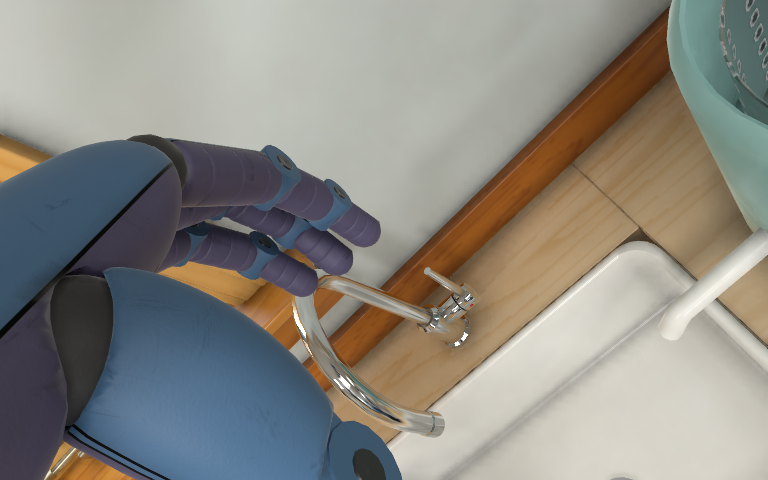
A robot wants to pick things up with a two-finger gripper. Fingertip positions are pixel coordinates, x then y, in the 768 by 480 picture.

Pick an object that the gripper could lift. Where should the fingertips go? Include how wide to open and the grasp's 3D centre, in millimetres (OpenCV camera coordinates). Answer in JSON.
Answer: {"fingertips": [[408, 307], [448, 273]], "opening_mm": 74, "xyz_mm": [59, 68, 749]}

